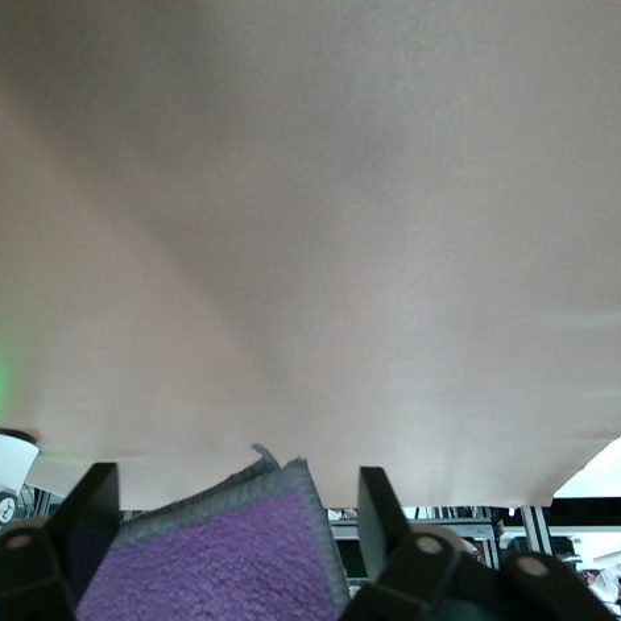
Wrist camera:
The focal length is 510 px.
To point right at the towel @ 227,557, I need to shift 0.1 centimeters to the left and 0.3 centimeters down.
